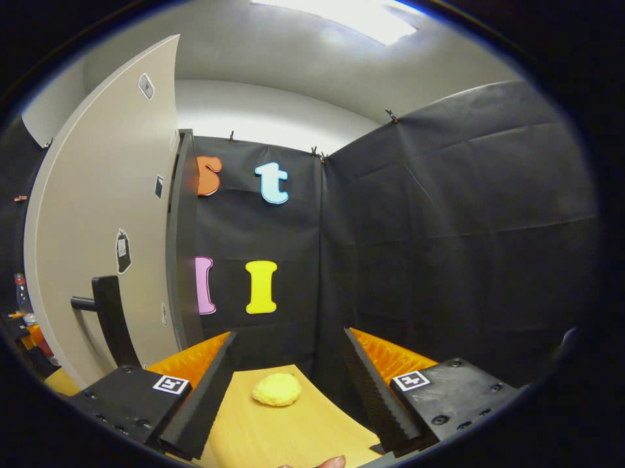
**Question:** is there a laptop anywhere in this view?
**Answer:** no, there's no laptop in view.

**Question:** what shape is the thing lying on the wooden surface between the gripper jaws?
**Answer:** it's a rounded, roughly oval lump.

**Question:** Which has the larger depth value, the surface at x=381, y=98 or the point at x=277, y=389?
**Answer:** Looks like the surface at x=381, y=98.

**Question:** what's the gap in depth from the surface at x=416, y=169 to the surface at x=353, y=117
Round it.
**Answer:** 112 cm behind.

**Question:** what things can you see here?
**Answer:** an open door with a handle, black sheets, colorful letters, a ceiling light, a wooden surface, a yellow lump, fingertips and the gripper's jaws

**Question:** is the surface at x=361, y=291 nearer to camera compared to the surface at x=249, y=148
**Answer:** Yes.

